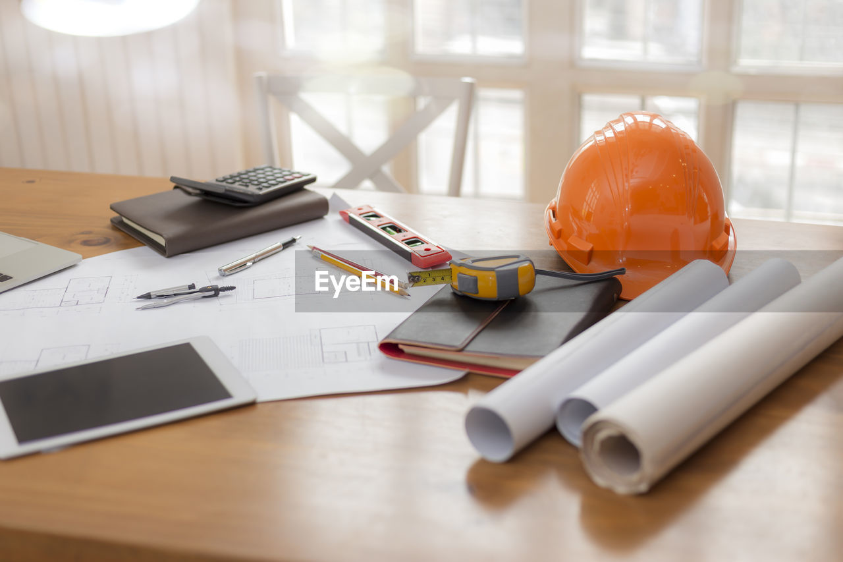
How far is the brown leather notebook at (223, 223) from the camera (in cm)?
104.5
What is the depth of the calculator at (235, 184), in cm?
108.8
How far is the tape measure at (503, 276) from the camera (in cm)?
74.2
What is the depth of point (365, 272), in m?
0.90
